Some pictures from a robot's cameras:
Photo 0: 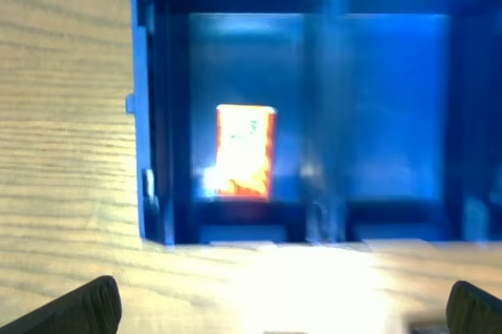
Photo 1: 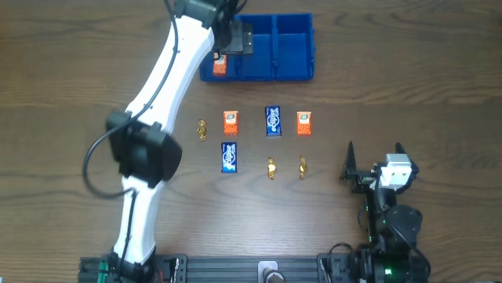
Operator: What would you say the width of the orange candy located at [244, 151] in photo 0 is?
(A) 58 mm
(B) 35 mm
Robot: B
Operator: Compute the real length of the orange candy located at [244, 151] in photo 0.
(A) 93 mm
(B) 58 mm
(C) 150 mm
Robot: B
